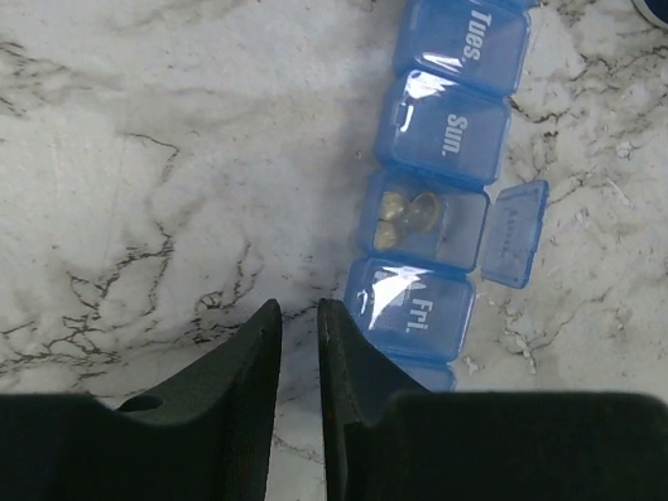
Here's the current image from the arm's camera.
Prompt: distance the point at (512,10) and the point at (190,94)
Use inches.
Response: 4.0 in

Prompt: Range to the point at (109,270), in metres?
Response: Roughly 0.142 m from the viewpoint.

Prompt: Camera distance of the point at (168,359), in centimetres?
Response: Somewhere near 15.1 cm.

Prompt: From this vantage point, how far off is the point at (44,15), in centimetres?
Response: 13.0 cm, roughly.

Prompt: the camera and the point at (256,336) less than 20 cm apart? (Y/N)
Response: Y

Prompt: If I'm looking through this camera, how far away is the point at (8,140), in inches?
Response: That's 5.1 in.

